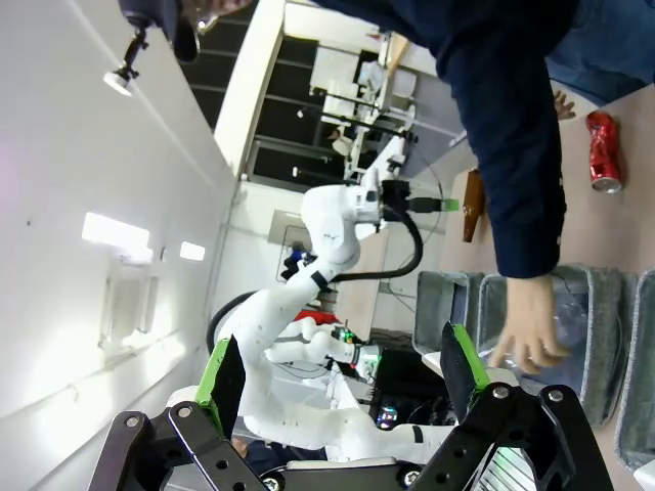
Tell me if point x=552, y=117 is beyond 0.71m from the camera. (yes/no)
No
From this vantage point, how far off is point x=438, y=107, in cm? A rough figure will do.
355
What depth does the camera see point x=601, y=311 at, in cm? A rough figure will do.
37
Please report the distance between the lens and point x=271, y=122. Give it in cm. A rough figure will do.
586
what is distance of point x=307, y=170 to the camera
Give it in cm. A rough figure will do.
592
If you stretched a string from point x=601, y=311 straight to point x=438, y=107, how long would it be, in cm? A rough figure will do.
363
